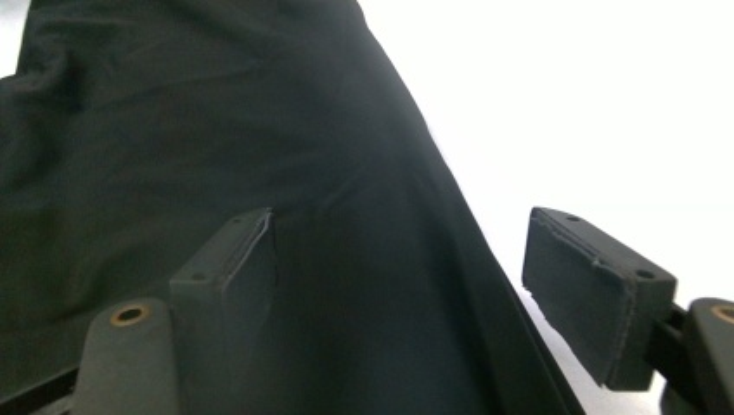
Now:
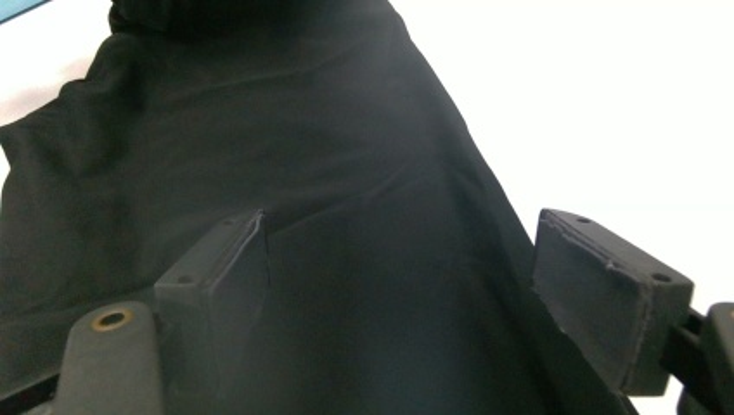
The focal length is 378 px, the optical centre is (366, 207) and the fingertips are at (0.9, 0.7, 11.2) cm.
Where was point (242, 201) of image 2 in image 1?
[190, 211]
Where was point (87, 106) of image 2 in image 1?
[16, 106]
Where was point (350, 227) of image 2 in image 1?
[309, 236]
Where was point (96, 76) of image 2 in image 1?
[27, 72]
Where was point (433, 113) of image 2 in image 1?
[392, 111]
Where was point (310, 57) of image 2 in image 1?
[262, 50]
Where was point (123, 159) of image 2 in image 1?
[56, 167]
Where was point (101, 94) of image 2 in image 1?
[33, 92]
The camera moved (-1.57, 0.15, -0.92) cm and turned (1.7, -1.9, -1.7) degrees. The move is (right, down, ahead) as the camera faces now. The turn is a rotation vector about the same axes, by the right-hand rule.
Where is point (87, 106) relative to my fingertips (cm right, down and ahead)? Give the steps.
In image 1: (16, 106)
Lens distortion: small
Corrected for the turn = (16, 106) rotated by (-1.7, 1.9, 1.7) degrees = (44, 111)
Shift in x = 44 - 87 = -43 px
Pixels from centre = 44 - 366 = -322 px
Depth = (focal length × move right - pixels from centre × move ahead) / shift = (378 × (-1.57) - (-322) × (-0.92)) / (-43) = (-593.46 - 296.24) / (-43) = -889.7 / (-43) = 20.7 cm
Right of the camera ≈ -15.5 cm
Down from the camera ≈ -5.6 cm
From the fingertips = (right, down, depth) - fingertips = (-15.5, -5.6, 20.7) - (0.9, 0.7, 11.2) = (-16.4, -6.3, 9.5) cm
Is that point where the fingertips would close? no
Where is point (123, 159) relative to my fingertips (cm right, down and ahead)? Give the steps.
In image 1: (56, 167)
Lens distortion: small
Corrected for the turn = (56, 167) rotated by (-1.7, 1.9, 1.7) degrees = (78, 170)
Shift in x = 78 - 123 = -45 px
Pixels from centre = 78 - 366 = -288 px
Depth = (focal length × move right - pixels from centre × move ahead) / shift = (378 × (-1.57) - (-288) × (-0.92)) / (-45) = (-593.46 - 264.96) / (-45) = -858.42 / (-45) = 19.1 cm
Right of the camera = (x - centre x) × depth / focal length = (123 - 366) × 19.1 / 378 = -12.3 cm
Down from the camera = (y - centre y) × depth / focal length = (159 - 207) × 19.1 / 378 = -2.4 cm
From the fingertips = (right, down, depth) - fingertips = (-12.3, -2.4, 19.1) - (0.9, 0.7, 11.2) = (-13.2, -3.1, 7.9) cm
Is that point where the fingertips would close? no
